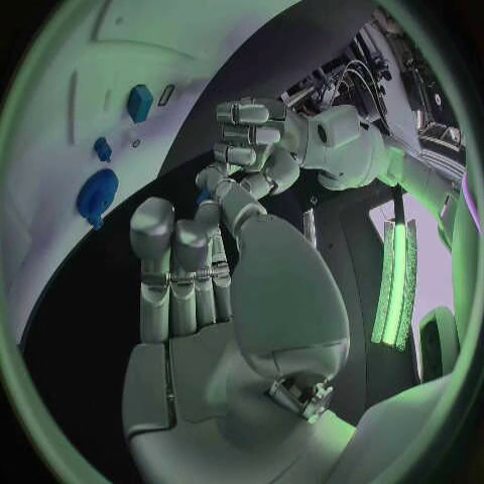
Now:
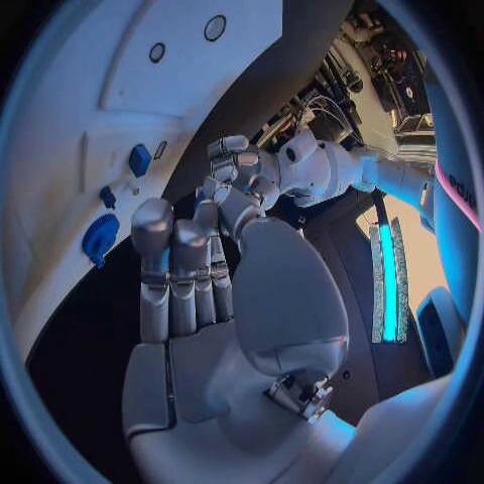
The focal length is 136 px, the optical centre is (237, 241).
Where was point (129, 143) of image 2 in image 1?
[128, 82]
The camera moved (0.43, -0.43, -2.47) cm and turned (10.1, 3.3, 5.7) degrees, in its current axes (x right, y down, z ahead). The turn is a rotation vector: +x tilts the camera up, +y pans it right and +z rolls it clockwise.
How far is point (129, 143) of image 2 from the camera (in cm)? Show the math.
In image 1: (128, 82)
Lens distortion: too large to triangulate
Estimated depth ~ 8.7 cm
